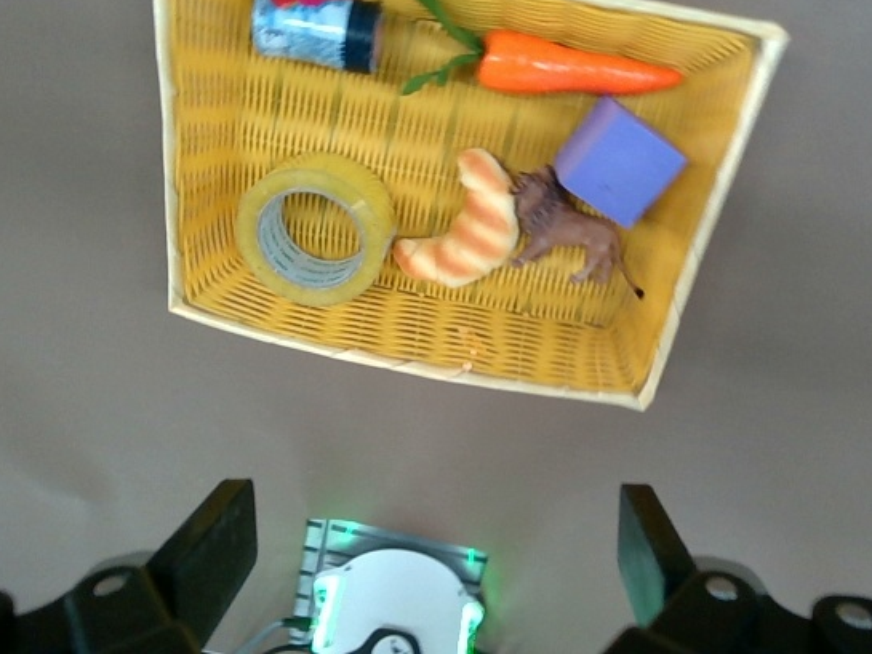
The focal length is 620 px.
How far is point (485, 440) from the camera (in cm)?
58.9
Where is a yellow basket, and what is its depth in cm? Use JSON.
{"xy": [524, 330], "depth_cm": 52.0}
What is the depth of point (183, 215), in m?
0.461
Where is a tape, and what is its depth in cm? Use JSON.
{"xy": [317, 282], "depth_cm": 48.6}
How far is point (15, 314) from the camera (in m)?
0.559
